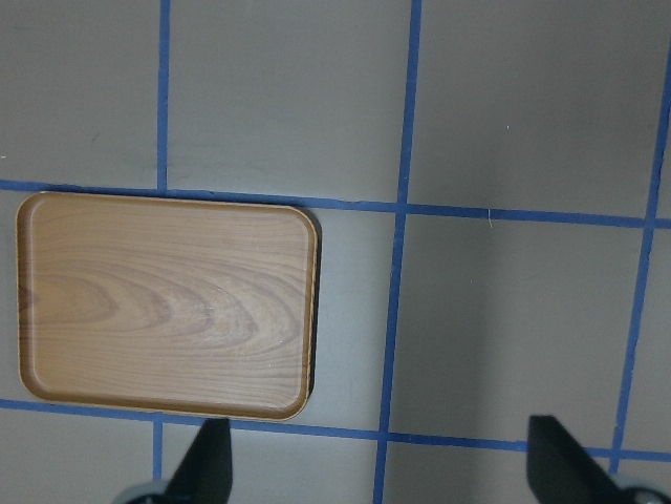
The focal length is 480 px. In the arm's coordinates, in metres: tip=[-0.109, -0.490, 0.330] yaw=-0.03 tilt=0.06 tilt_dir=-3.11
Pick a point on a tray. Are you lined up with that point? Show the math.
Tray: pixel (164, 305)
Spot straight below the gripper: (369, 273)
Gap right in the image ≈ -0.214 m
Gap up in the image ≈ -0.032 m
Image right, in the arm's axes = (cos(yaw), sin(yaw)) = (cos(-0.03), sin(-0.03)) = (1.000, -0.030)
Image up, in the arm's axes = (-sin(yaw), cos(yaw)) = (0.030, 1.000)
Move = gap right × image right + gap up × image up = -0.214 × (1.000, -0.030) + (-0.032) × (0.030, 1.000) = (-0.215, -0.026) m
Goal = tip + move = (-0.109, -0.490) + (-0.215, -0.026) = (-0.324, -0.516) m
Distance to move = √((-0.215)² + (-0.026)²) = 0.217 m
Lined up (within 0.02 m)? 0.217 ≥ 0.02, so no
